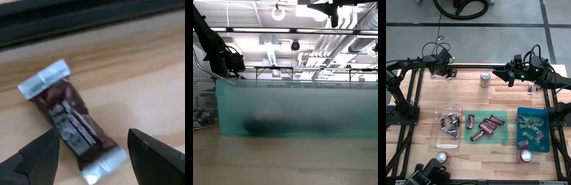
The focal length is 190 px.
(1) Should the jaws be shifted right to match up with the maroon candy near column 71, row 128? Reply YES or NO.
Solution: NO
